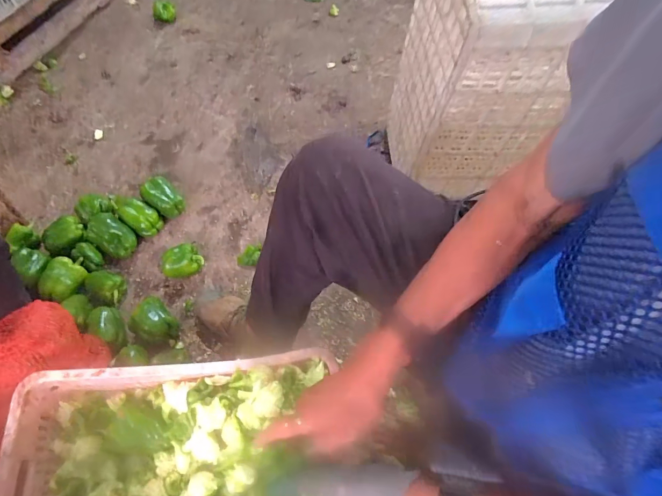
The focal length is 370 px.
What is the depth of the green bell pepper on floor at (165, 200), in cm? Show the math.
Edges: (145, 181), (182, 213)
Real size ≈ 13.8 cm
Size in the image = √((182 − 145)² + (213 − 181)²) = 49 px
Distance from the camera = focal length × real size ÷ size in the image = 370 × 13.8 ÷ 49 = 104.2 cm
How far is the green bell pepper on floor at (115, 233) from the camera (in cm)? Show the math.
Edges: (89, 217), (132, 254)
Real size ≈ 15.4 cm
Size in the image = √((132 − 89)² + (254 − 217)²) = 57 px
Distance from the camera = focal length × real size ÷ size in the image = 370 × 15.4 ÷ 57 = 100.0 cm
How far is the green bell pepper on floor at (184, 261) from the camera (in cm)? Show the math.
Edges: (160, 260), (204, 260)
Real size ≈ 11.5 cm
Size in the image = 204 − 160 = 44 px
Distance from the camera = focal length × real size ÷ size in the image = 370 × 11.5 ÷ 44 = 96.7 cm
